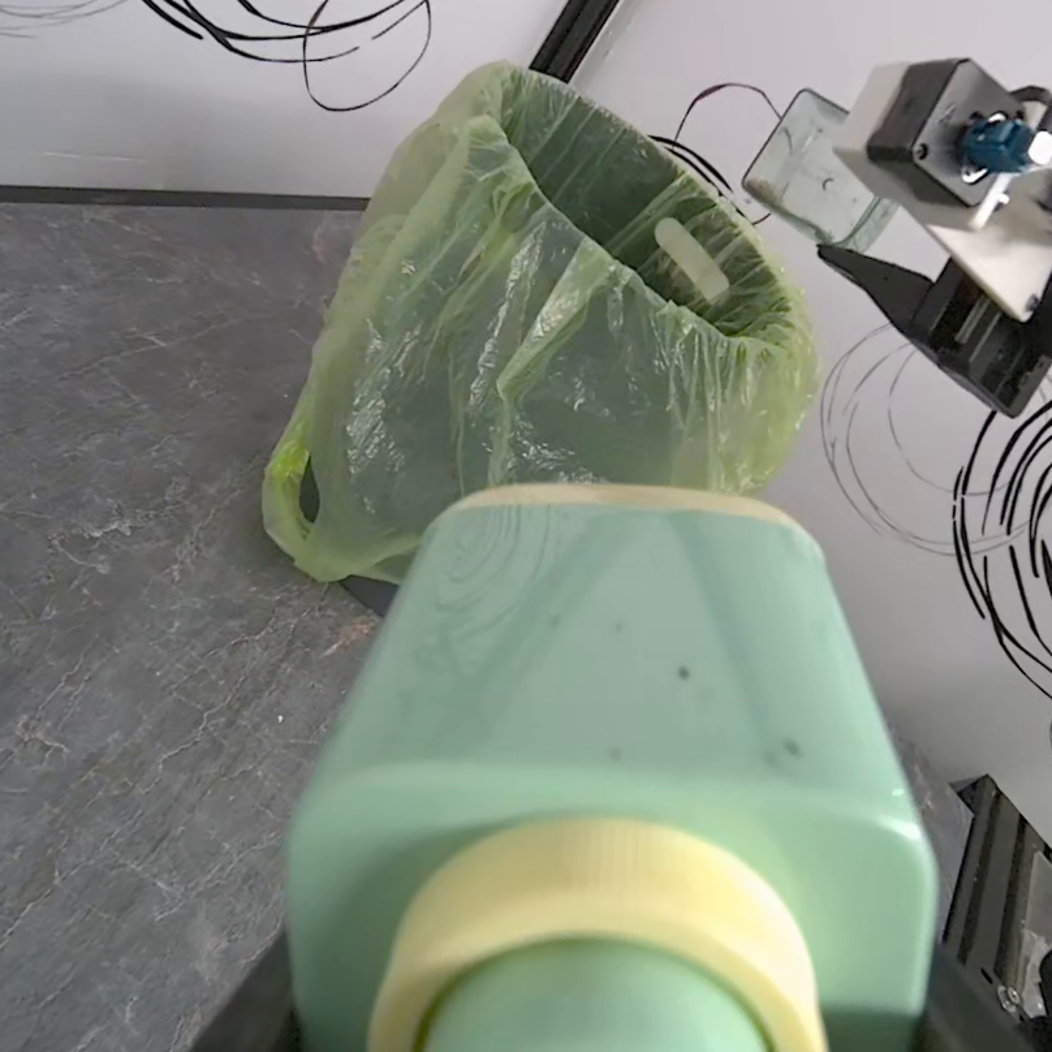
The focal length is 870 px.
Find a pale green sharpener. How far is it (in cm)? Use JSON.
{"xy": [615, 662], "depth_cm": 8.1}
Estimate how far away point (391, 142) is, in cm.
80.0
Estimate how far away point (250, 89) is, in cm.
64.4
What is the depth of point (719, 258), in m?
0.511
